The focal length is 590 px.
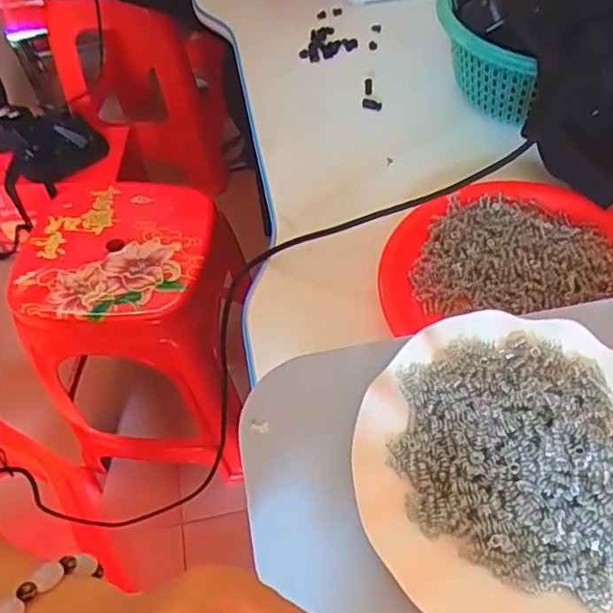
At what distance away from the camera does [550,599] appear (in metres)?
0.271

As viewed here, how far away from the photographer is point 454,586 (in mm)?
276

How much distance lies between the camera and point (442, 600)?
271 millimetres

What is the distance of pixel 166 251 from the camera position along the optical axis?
31.02 inches

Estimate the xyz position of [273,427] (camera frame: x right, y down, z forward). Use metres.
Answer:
(-0.019, 0.072, 0.343)

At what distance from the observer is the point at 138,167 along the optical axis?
129.3 cm

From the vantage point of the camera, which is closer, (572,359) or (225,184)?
(572,359)

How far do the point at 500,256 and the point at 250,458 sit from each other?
0.264 metres

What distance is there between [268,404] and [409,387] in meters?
0.086

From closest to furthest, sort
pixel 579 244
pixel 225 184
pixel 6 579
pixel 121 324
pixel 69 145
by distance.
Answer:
pixel 6 579, pixel 579 244, pixel 121 324, pixel 69 145, pixel 225 184

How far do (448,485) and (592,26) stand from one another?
0.456 metres

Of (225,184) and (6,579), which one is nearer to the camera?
(6,579)

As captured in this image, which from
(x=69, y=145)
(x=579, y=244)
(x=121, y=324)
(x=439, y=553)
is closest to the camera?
(x=439, y=553)

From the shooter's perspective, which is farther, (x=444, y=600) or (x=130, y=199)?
(x=130, y=199)

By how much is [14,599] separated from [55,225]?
0.667m

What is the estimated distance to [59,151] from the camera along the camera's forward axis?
1.161 meters

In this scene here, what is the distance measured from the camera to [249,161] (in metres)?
1.319

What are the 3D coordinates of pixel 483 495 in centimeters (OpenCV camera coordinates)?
(9.2, 9.7, 29.2)

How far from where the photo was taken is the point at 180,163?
1290 millimetres

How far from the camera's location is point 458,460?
30.3 centimetres

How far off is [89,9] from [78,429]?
723 millimetres

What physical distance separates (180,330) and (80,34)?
0.761 meters

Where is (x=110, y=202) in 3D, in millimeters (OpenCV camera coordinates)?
(-272, -144, 844)
